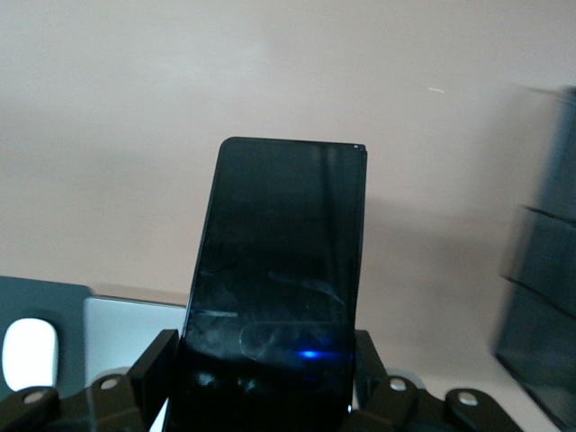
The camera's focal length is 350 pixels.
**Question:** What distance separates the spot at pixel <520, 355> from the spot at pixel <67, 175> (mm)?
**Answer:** around 563 millimetres

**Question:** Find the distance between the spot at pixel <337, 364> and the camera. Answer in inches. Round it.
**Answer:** around 5 inches

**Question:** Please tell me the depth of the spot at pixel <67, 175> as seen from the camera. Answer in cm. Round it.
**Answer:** around 41 centimetres

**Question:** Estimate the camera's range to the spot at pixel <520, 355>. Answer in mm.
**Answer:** around 391 millimetres

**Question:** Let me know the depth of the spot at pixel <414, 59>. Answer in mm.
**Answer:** around 375 millimetres

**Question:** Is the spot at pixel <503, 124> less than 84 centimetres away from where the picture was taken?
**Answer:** yes

